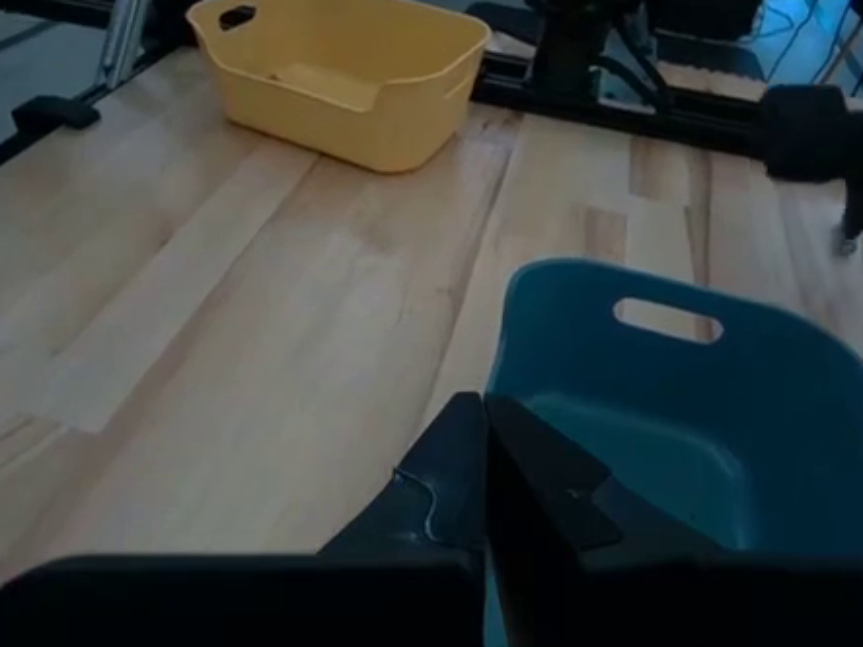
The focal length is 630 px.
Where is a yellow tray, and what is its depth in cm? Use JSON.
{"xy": [345, 67], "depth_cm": 54.5}
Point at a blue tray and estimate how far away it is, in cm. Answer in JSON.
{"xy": [735, 427], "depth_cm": 29.4}
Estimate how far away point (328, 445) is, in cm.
29.0
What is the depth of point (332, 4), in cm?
52.0
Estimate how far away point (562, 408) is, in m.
0.311
